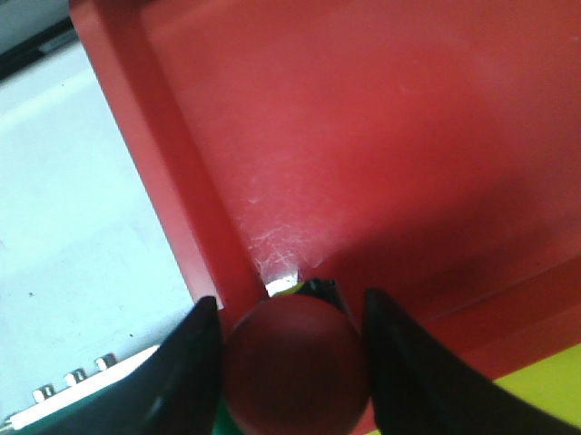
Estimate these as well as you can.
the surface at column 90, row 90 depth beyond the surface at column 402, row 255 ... 0.034 m
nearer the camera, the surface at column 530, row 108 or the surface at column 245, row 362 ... The surface at column 245, row 362
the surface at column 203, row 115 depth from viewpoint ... 0.236 m
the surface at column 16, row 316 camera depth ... 0.244 m
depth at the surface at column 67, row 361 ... 0.238 m
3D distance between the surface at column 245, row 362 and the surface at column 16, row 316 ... 0.201 m
